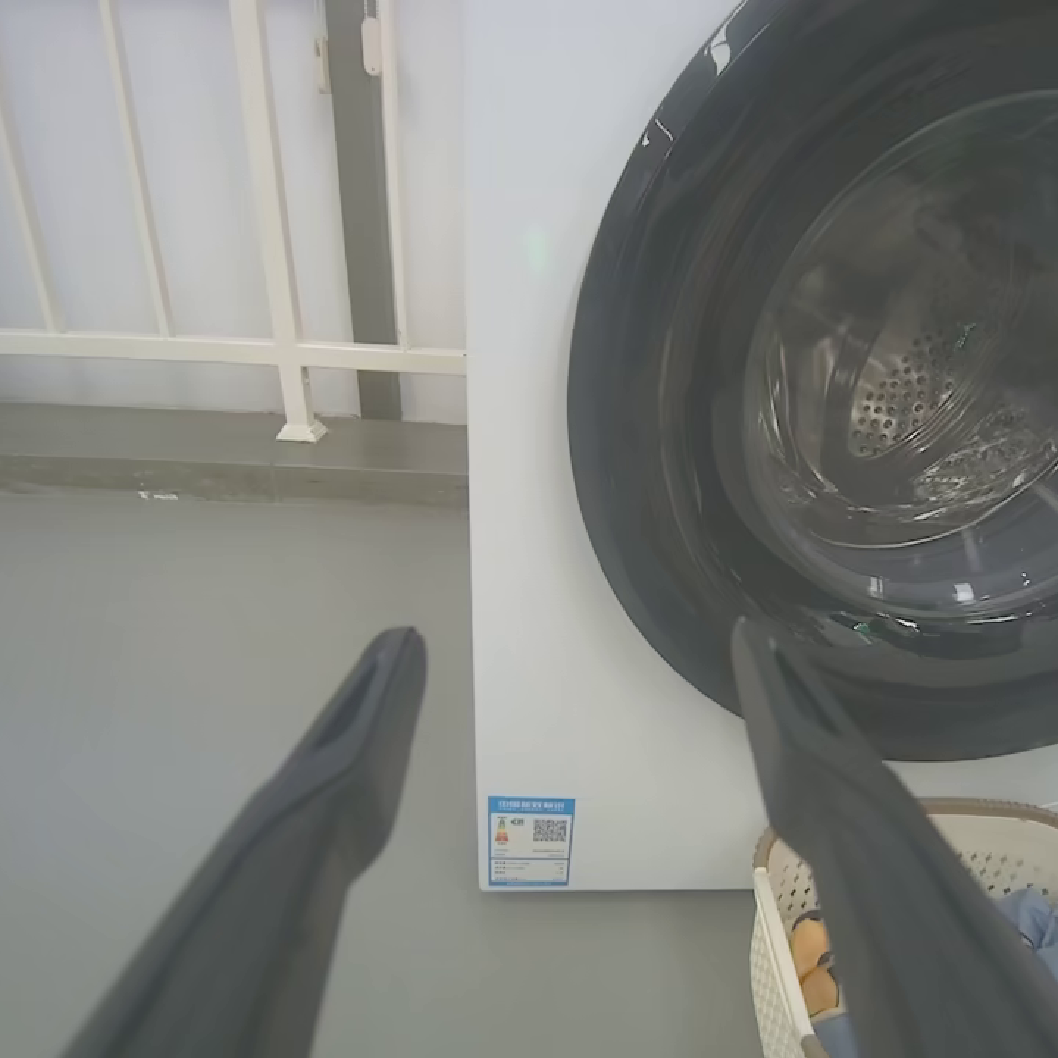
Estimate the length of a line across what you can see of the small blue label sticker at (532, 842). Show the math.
True size ≈ 6.5 cm
Edge pixels: (489, 842), (571, 843)
Size in pixels = √((571 - 489)² + (843 - 842)²) = 82 px
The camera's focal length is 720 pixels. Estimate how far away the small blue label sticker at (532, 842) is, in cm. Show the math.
Depth = focal length × true size / size in pixels = 720 × 6.5 / 82 = 57.1 cm
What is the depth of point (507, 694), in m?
0.496
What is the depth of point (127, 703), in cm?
79.7
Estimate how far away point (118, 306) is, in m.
1.171
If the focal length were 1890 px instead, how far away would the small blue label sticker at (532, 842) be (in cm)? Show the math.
Depth = focal length × true size / size in pixels = 1890 × 6.5 / 82 = 149.8 cm
